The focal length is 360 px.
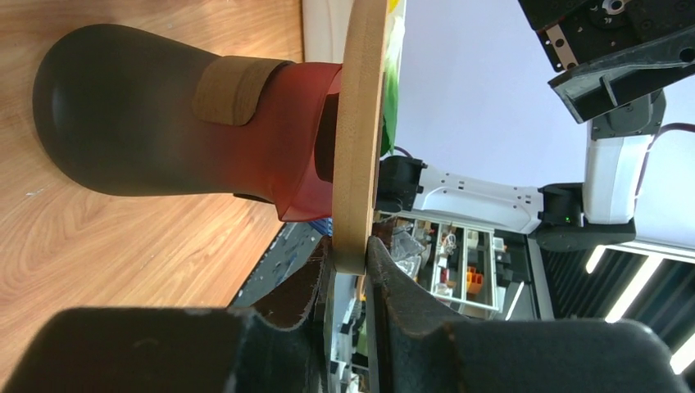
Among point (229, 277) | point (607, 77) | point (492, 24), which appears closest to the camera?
point (607, 77)

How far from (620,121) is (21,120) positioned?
1.459 ft

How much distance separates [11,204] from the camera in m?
0.154

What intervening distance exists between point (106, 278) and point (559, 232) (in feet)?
1.808

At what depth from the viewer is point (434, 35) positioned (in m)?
0.747

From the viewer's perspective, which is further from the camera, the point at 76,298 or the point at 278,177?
the point at 76,298

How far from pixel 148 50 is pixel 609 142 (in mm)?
433

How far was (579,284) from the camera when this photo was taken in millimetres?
3918

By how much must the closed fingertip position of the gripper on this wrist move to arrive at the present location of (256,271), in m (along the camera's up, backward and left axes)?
(-0.063, -0.247, 0.107)

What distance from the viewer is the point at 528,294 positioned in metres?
4.553

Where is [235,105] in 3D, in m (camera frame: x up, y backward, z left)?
(0.038, -0.142, 0.048)

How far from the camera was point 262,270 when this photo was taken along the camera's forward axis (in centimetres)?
41.2

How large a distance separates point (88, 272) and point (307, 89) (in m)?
0.165

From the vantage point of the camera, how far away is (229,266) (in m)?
0.342

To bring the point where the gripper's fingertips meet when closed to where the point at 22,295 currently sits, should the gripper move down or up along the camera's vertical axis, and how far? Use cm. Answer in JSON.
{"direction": "down", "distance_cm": 2.8}

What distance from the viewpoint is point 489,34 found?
0.719 meters

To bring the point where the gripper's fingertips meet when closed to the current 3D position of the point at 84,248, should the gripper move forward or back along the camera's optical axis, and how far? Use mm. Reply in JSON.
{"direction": "forward", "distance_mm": 41}

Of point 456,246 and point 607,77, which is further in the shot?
point 456,246

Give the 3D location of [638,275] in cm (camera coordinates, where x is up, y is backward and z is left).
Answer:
(-68.1, -315.2, -256.5)

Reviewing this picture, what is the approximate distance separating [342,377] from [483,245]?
4.605m

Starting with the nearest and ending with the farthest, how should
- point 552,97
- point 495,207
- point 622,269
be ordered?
point 495,207
point 552,97
point 622,269

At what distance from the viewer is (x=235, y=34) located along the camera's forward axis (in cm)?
29.0

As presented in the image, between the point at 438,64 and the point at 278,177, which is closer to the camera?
the point at 278,177

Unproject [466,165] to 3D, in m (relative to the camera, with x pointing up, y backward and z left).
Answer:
(0.087, -0.903, -0.288)

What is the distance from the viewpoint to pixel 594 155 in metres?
0.409

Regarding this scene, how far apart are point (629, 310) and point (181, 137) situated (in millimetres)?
4157

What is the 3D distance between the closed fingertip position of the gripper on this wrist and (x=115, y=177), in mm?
119
